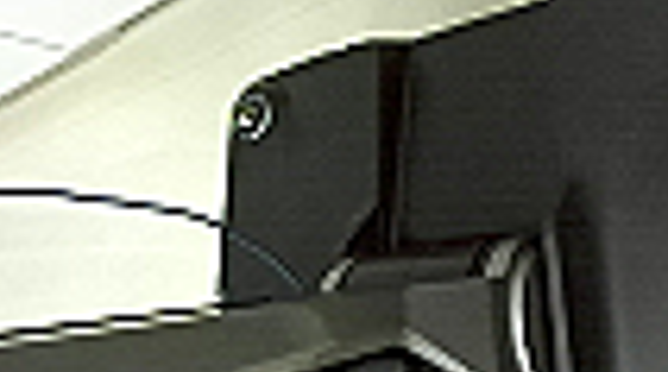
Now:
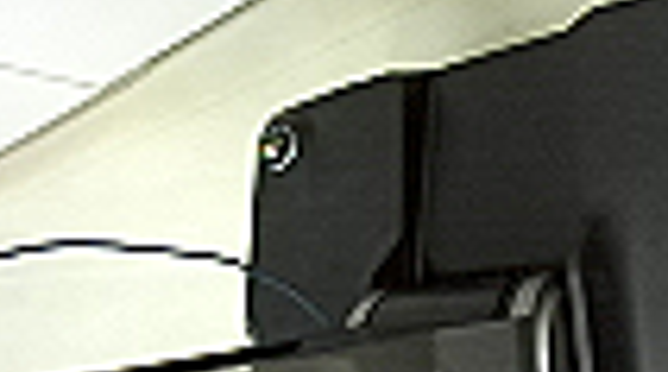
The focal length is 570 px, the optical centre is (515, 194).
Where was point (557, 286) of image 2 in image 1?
[532, 248]
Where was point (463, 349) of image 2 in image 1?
[434, 306]
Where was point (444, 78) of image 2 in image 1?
[422, 47]
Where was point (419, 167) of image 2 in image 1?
[395, 135]
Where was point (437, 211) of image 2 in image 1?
[414, 180]
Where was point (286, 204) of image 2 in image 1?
[261, 174]
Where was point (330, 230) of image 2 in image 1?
[305, 199]
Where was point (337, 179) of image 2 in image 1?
[312, 148]
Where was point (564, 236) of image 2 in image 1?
[540, 203]
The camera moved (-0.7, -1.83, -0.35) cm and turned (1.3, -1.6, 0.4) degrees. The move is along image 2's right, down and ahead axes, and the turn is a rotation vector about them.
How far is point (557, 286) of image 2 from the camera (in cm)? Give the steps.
Match in image 1: (532, 248)
Lens distortion: small
Without the rotation = (532, 248) rotated by (-1.3, 1.6, -0.4) degrees = (548, 261)
Parallax in y = 261 - 286 = -25 px
Pixels from centre = 261 - 194 = 67 px
Depth = (focal length * move down - pixels from centre * move ahead) / parallax = (570 * (-1.83) - 67 * (-0.35)) / (-25) = (-1043.1 - (-23.45)) / (-25) = -1019.65 / (-25) = 40.8 cm
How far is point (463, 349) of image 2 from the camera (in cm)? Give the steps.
Match in image 1: (434, 306)
Lens distortion: small
Without the rotation = (434, 306) rotated by (-1.3, 1.6, -0.4) degrees = (451, 320)
Parallax in y = 320 - 349 = -29 px
Pixels from centre = 320 - 194 = 126 px
Depth = (focal length * move down - pixels from centre * move ahead) / parallax = (570 * (-1.83) - 126 * (-0.35)) / (-29) = (-1043.1 - (-44.1)) / (-29) = -999 / (-29) = 34.4 cm
